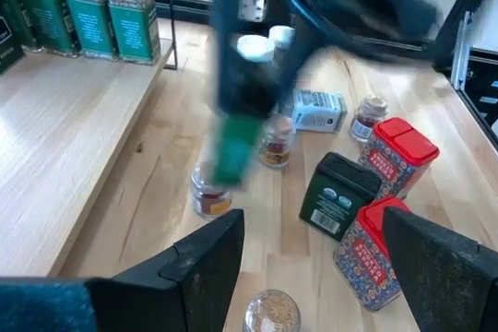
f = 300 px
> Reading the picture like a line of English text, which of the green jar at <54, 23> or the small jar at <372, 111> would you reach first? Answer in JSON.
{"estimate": "the green jar"}
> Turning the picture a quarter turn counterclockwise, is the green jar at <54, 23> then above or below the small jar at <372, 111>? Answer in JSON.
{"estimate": "below"}
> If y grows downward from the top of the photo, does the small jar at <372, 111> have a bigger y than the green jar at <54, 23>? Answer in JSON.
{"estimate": "yes"}
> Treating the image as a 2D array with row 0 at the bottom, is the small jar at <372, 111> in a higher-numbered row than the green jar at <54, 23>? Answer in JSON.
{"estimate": "no"}
